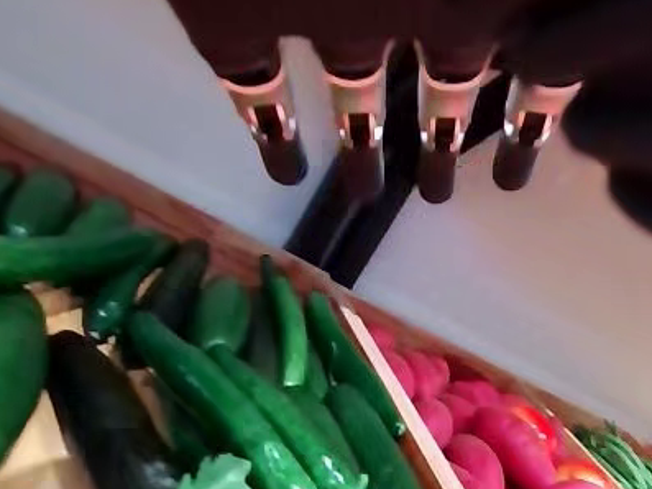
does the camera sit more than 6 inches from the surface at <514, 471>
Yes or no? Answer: Yes.
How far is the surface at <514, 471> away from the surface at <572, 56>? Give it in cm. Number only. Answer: 41.3
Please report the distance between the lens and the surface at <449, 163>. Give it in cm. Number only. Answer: 18.0
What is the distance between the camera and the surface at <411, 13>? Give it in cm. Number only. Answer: 7.0
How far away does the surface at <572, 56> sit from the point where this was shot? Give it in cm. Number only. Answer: 6.1
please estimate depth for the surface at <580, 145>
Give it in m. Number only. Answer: 0.079
